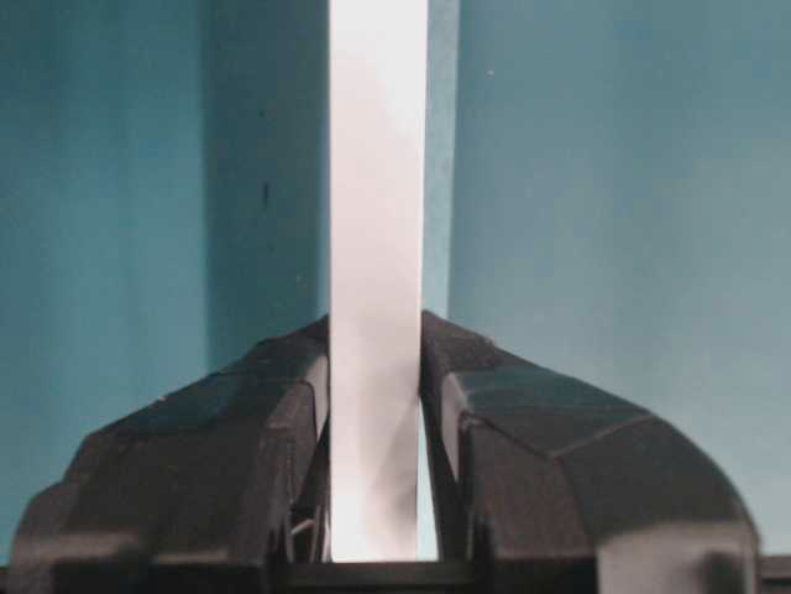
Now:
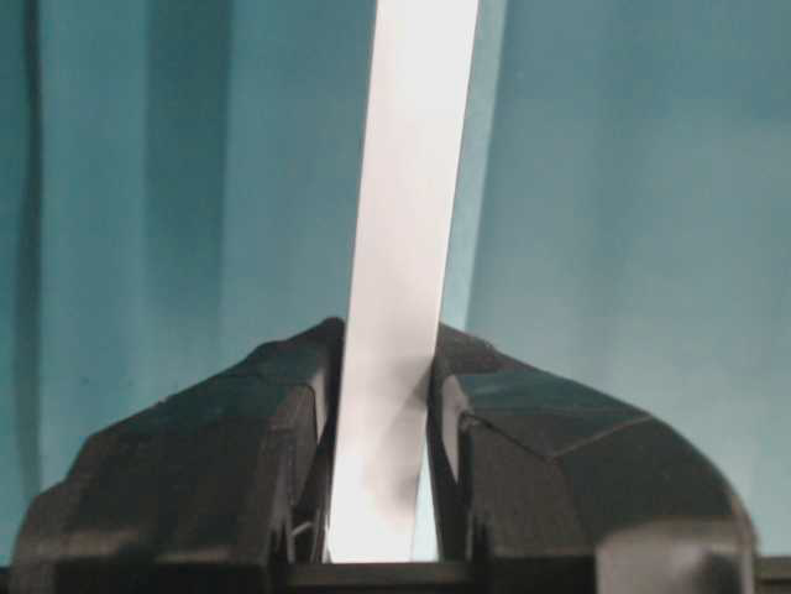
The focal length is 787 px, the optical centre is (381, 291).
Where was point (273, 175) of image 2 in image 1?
[130, 218]
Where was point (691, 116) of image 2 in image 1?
[729, 80]
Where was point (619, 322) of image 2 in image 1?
[651, 386]
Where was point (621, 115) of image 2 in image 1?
[625, 88]
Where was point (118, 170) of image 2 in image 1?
out of view
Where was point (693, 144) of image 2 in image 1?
[736, 119]
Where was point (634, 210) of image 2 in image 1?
[658, 224]
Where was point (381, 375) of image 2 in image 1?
moved
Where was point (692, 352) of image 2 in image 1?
[761, 420]
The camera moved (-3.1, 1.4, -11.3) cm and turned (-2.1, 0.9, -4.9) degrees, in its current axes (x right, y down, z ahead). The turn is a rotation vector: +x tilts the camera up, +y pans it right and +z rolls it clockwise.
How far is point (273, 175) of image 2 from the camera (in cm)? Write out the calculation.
Same point in image 1: (130, 218)
Lens distortion: small
Without the rotation = (130, 218) rotated by (2.1, -0.9, 4.9) degrees = (124, 166)
Disparity in x = 124 - 273 = -149 px
Pixels from centre = 124 - 381 = -257 px
Depth = (focal length * move right - pixels from centre * move ahead) / disparity = (787 * (-3.1) - (-257) * (-11.3)) / (-149) = (-2439.7 - 2904.1) / (-149) = -5343.8 / (-149) = 35.9 cm
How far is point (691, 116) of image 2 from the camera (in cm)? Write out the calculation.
Same point in image 1: (729, 80)
Lens distortion: small
Without the rotation = (729, 80) rotated by (2.1, -0.9, 4.9) degrees = (736, 81)
Disparity in x = 736 - 691 = 45 px
Pixels from centre = 736 - 381 = 355 px
Depth = (focal length * move right - pixels from centre * move ahead) / disparity = (787 * (-3.1) - 355 * (-11.3)) / 45 = (-2439.7 - (-4011.5)) / 45 = 1571.8 / 45 = 34.9 cm
